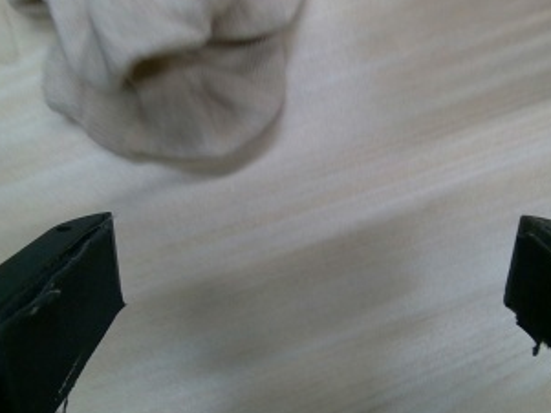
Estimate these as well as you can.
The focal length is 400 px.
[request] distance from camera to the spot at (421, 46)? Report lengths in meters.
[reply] 0.134 m from the camera.
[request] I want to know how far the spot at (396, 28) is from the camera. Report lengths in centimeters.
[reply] Somewhere near 13.5 cm.
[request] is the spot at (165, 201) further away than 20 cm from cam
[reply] Nope
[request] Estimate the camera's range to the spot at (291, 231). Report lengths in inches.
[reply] About 5.0 in.
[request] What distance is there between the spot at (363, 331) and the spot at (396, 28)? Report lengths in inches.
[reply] About 4.0 in, straight-line.
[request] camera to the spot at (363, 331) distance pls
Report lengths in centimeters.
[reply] That's 12.3 cm.
